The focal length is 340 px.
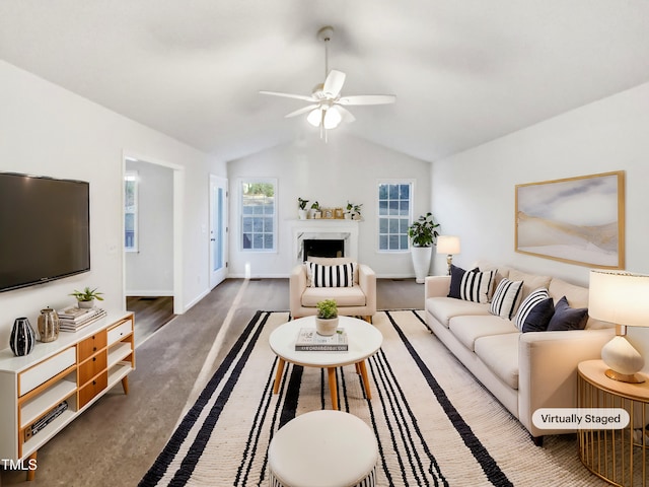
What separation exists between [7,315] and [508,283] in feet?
12.9

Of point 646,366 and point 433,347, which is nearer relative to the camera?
point 646,366

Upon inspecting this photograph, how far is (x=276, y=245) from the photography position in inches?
288

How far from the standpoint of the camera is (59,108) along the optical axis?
254cm

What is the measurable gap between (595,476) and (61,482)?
9.30ft

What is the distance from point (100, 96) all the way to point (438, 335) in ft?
12.8

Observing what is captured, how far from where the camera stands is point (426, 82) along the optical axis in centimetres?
355

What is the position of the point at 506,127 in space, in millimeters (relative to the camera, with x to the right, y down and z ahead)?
(2089, -1333, 3926)

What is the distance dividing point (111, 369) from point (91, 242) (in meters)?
1.07

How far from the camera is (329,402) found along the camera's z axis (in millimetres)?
2543

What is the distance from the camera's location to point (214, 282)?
636cm

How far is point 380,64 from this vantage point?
342cm

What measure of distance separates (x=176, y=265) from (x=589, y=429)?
15.3 ft

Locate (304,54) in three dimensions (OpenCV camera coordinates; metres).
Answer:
(-0.20, -1.87, 3.38)

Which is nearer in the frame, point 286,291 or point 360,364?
point 360,364

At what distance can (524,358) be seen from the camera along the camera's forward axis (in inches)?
81.7

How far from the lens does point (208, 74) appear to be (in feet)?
10.4

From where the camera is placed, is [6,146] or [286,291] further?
[286,291]

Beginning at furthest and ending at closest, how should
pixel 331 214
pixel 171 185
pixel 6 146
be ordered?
pixel 331 214 → pixel 171 185 → pixel 6 146

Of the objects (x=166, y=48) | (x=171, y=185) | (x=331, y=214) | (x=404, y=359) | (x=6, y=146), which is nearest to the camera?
(x=6, y=146)

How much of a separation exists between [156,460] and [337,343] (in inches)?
51.3

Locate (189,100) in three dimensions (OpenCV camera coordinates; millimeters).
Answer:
(-1423, -1498, 3596)

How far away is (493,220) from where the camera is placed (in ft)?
15.0
